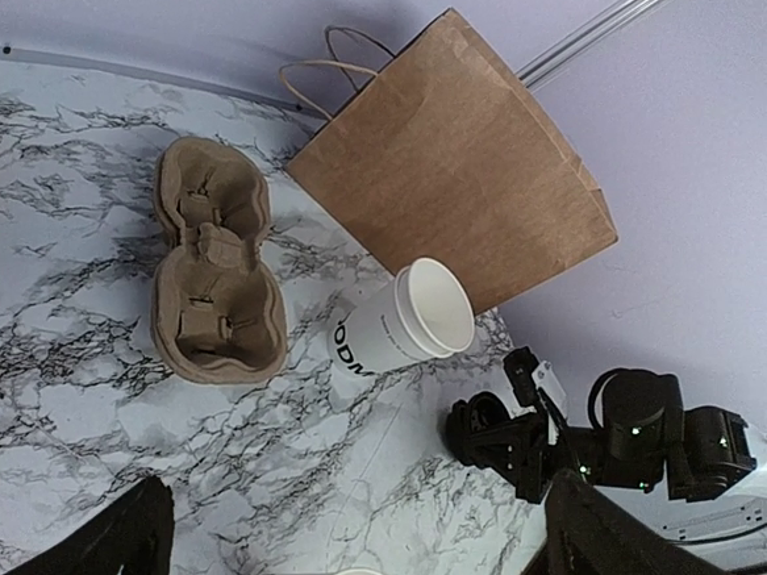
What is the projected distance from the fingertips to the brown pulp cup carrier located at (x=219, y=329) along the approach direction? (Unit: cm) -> 23.7
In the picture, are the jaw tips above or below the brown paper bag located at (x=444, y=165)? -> Below.
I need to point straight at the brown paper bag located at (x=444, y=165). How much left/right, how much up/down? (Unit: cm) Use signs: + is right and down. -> (+9.3, -0.1)
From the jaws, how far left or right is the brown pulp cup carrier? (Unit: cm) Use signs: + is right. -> -11.2
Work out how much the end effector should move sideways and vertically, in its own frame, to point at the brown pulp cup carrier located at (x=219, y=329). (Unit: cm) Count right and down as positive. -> (-11.2, +10.1)
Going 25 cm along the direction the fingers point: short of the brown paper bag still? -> Yes.
